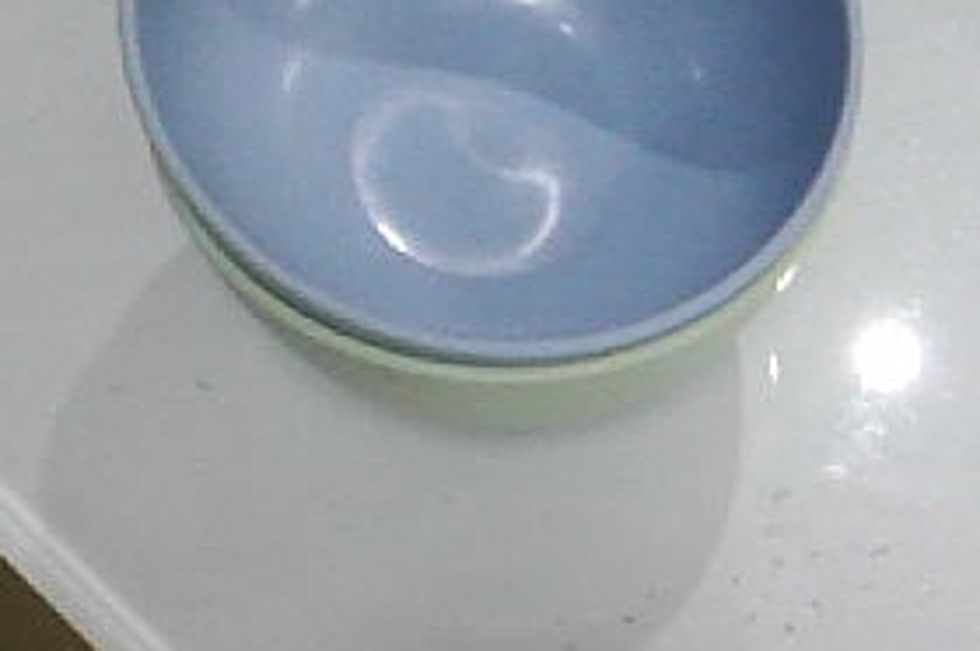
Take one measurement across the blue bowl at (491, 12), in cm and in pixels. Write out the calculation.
True span ≈ 13.6 cm
Edges: (127, 49), (852, 49)
Span in pixels = 852 − 127 = 725 px
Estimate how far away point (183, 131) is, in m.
0.328
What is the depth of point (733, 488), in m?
0.365
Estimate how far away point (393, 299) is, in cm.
35.7
